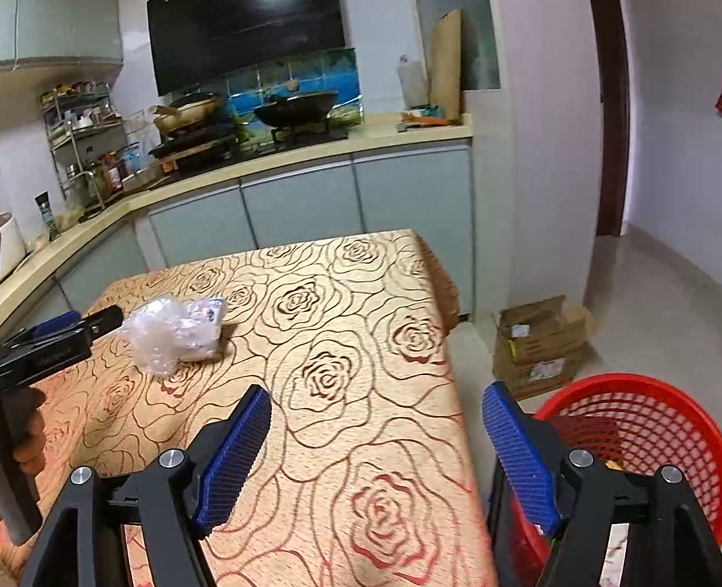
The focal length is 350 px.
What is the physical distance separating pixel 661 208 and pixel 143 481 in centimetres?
237.0

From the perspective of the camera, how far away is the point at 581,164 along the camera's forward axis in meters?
0.773

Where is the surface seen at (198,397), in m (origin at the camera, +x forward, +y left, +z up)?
(0.305, 0.162, -0.102)

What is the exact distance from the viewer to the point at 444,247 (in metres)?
1.180

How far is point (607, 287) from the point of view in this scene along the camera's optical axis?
1.389 m

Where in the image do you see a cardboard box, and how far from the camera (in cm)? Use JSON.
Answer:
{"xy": [540, 346], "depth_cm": 89.7}

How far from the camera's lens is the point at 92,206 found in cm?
101.8

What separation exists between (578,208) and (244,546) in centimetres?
105.8

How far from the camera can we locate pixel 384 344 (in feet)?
1.096

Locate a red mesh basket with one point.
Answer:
(655, 439)

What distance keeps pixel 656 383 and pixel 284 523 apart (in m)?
0.323

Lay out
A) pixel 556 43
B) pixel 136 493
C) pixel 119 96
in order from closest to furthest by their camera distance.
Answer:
pixel 136 493, pixel 556 43, pixel 119 96

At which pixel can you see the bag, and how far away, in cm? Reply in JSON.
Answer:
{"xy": [172, 332], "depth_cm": 31.5}

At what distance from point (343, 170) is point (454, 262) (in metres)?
0.516

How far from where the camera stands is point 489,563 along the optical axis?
14.5 cm

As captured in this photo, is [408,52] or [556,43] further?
[408,52]

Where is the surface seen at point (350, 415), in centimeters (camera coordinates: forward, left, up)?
(26.5, 0.9, -9.8)

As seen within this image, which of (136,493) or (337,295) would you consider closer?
(136,493)

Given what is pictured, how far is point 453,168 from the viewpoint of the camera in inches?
40.73

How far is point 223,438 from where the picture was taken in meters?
0.085
